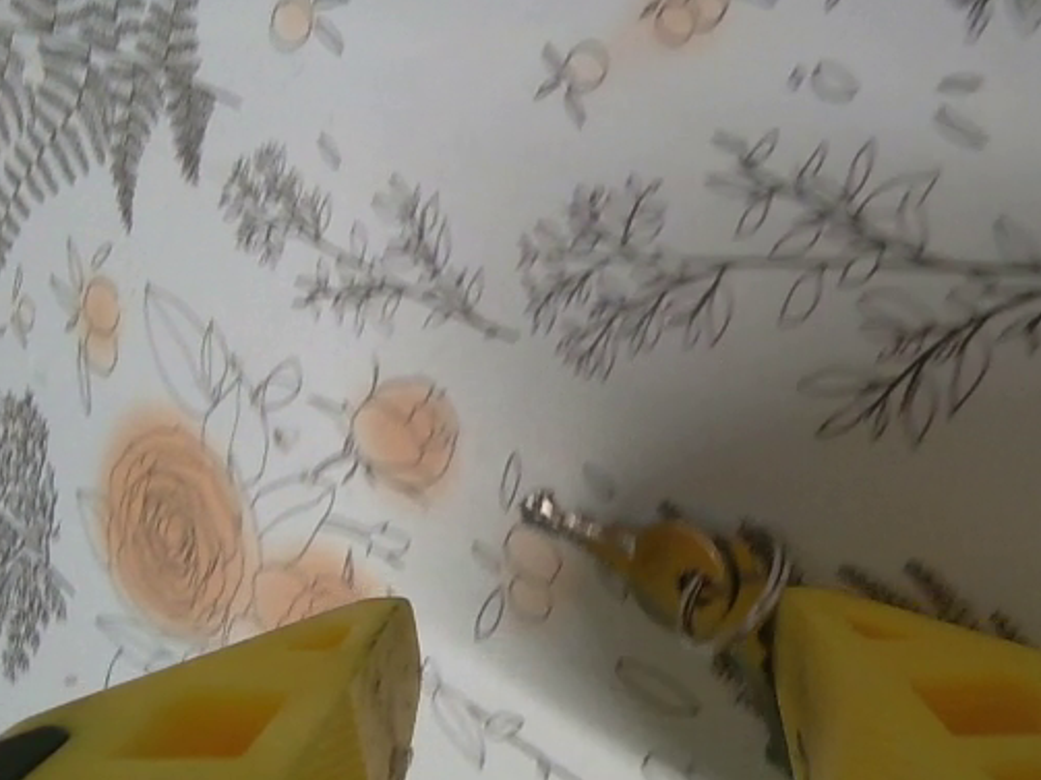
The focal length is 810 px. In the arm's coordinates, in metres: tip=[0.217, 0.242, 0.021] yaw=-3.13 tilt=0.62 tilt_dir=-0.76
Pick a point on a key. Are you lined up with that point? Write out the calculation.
Key: at (661, 570)
Going straight down, the gripper lands at: (635, 601)
Gap right in the picture ~ 0.003 m
Gap up in the picture ~ 0.005 m
Picture right, in the arm's axes = (cos(yaw), sin(yaw)) = (cos(-3.13), sin(-3.13)) = (-1.000, -0.012)
Picture up, in the arm's axes = (-sin(yaw), cos(yaw)) = (0.012, -1.000)
Move = gap right * picture right + gap up * picture up = 0.003 * (-1.000, -0.012) + 0.005 * (0.012, -1.000) = (-0.003, -0.005) m
Goal = tip + move = (0.217, 0.242) + (-0.003, -0.005) = (0.214, 0.237) m
Distance to move = sqrt((-0.003)**2 + (-0.005)**2) = 0.006 m
Lined up (within 0.02 m)? 0.006 < 0.02, so yes
